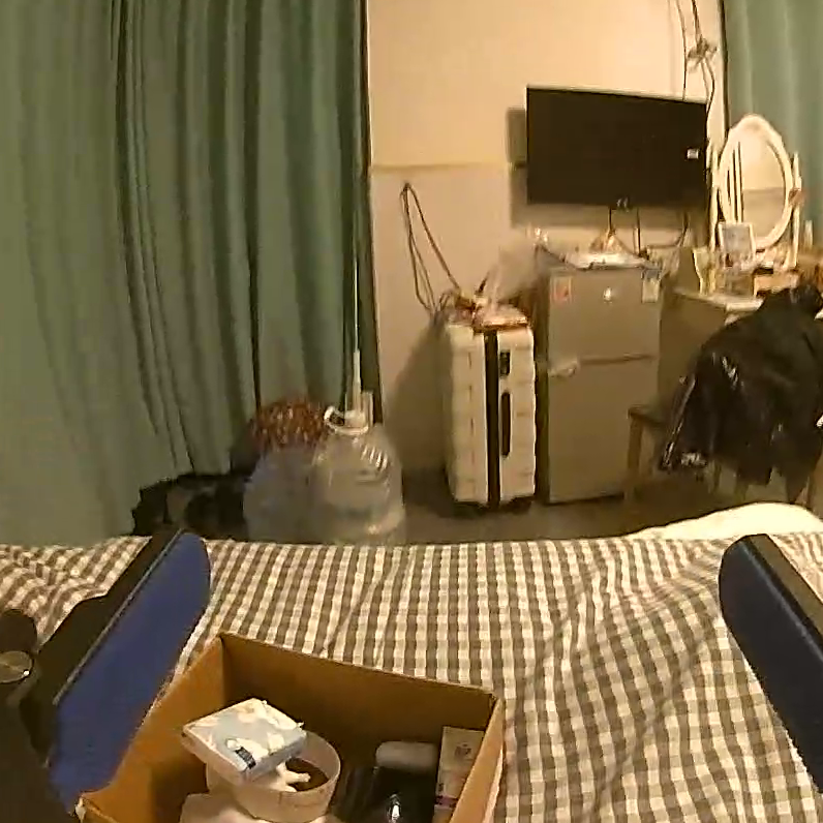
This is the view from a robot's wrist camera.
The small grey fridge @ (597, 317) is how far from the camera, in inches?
80.1 inches
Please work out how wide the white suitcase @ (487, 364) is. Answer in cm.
28.5 centimetres
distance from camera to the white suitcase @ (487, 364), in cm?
196.1 centimetres
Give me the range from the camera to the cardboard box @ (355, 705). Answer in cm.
40.0 centimetres
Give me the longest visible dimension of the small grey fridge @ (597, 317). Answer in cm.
78.1 centimetres
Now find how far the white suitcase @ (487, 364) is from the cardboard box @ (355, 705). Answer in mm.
1582 millimetres
